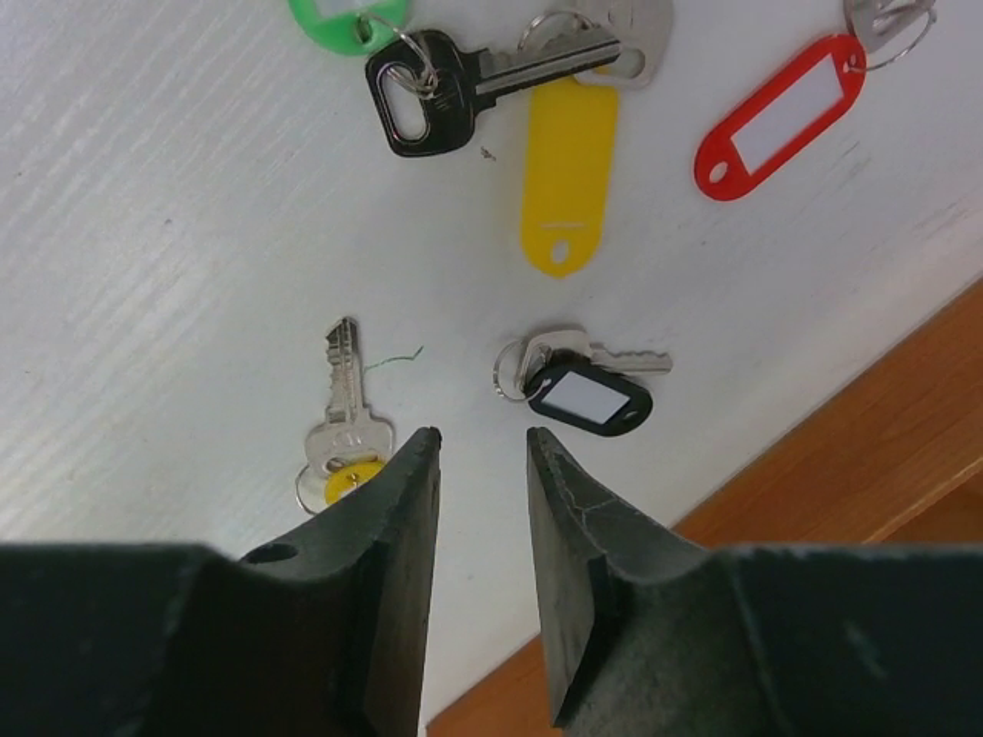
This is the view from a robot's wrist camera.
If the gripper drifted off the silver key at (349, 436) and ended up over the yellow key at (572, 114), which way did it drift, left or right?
Right.
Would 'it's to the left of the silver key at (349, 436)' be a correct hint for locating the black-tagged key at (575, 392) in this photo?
No.
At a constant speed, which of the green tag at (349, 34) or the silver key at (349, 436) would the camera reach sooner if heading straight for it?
The green tag.
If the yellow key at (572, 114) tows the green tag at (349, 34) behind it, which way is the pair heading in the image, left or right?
Right.
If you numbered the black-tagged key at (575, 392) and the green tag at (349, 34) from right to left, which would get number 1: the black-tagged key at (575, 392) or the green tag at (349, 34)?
The black-tagged key.
